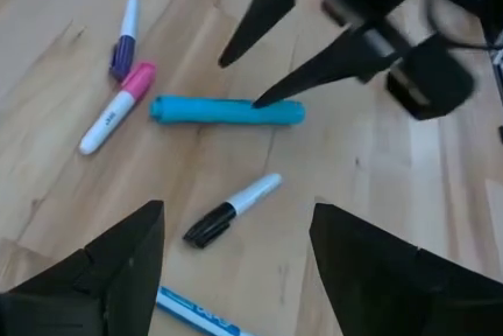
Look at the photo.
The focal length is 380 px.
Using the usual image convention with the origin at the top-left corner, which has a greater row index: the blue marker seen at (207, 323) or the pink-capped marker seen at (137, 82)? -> The blue marker
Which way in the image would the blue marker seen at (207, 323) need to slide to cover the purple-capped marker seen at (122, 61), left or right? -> Left
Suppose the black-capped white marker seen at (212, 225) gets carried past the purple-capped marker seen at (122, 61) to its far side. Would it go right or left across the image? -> Left
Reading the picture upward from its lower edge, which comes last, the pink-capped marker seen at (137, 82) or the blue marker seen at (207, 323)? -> The pink-capped marker
